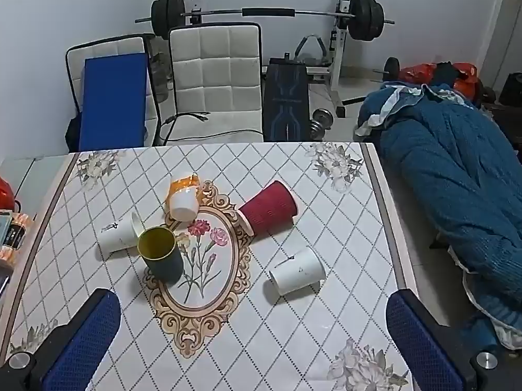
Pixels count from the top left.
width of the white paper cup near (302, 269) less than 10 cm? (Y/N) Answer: Y.
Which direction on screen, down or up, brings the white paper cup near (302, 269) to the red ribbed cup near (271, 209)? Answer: Up.
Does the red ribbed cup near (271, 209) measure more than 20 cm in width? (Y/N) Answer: N.
